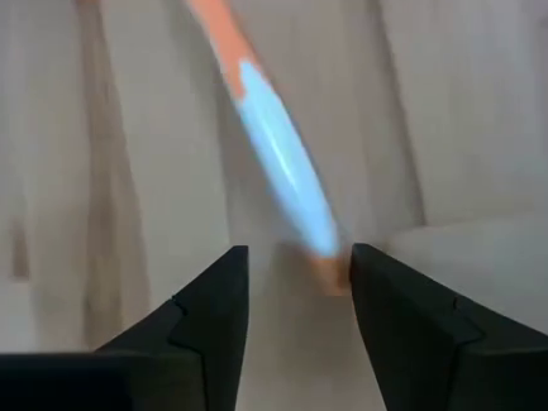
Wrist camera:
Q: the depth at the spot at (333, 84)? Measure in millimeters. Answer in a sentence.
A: The camera sees the spot at (333, 84) at a depth of 123 mm.
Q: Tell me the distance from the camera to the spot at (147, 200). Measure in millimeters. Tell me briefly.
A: The spot at (147, 200) is at a depth of 143 mm.
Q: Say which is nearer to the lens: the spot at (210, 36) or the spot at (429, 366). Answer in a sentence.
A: Of the spot at (210, 36) and the spot at (429, 366), the camera is closer to the spot at (429, 366).
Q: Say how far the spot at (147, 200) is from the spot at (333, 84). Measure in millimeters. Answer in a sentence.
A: The real-world distance between the spot at (147, 200) and the spot at (333, 84) is approximately 74 mm.
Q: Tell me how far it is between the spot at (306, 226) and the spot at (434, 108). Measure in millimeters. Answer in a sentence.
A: The Euclidean distance from the spot at (306, 226) to the spot at (434, 108) measures 48 mm.
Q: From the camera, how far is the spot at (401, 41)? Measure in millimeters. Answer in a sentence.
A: In this image, the depth of the spot at (401, 41) is roughly 117 mm.
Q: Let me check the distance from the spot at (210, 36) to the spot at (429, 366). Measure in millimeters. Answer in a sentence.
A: As the crow flies, the spot at (210, 36) to the spot at (429, 366) is 115 mm.
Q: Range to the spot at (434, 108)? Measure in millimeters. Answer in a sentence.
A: Seen from the camera, the spot at (434, 108) lies at a depth of 113 mm.
